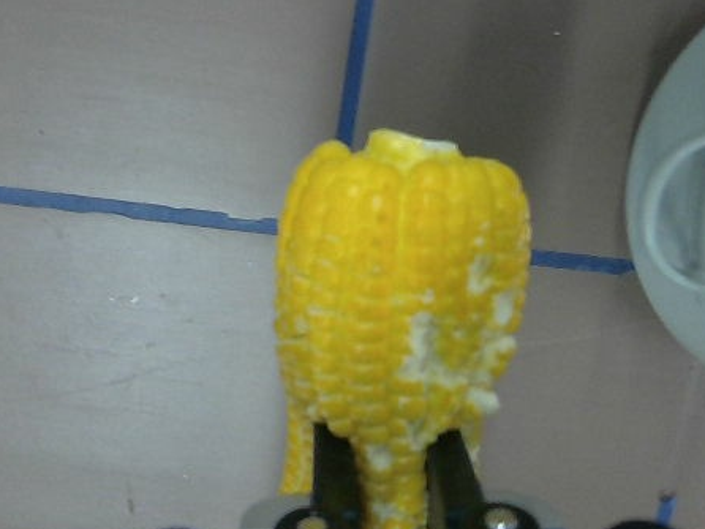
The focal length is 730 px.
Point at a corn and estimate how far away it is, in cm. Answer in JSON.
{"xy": [405, 234], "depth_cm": 12.8}
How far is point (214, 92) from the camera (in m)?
0.418
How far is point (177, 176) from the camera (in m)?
0.427
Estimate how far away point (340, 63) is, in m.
0.416
